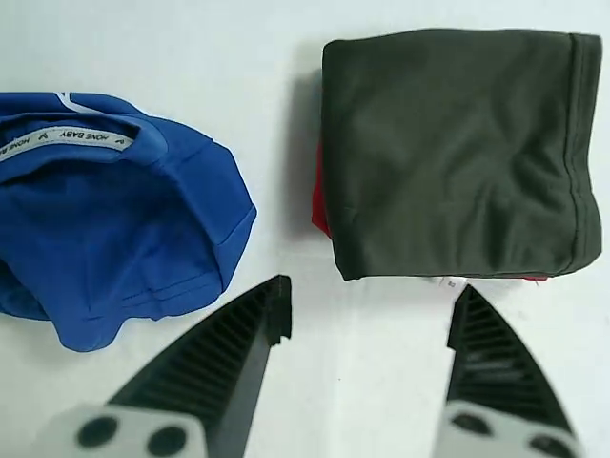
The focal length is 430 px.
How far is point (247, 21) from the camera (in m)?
0.308
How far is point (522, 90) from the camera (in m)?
0.269
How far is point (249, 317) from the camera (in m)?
0.113
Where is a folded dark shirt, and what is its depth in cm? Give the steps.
Pixel: (457, 153)
Edges: (323, 154), (587, 154)
Apparent size = 587 - 323 = 264 px
Physical size ≈ 16.3 cm
Distance = focal length * physical size / apparent size = 430 * 16.3 / 264 = 26.5 cm
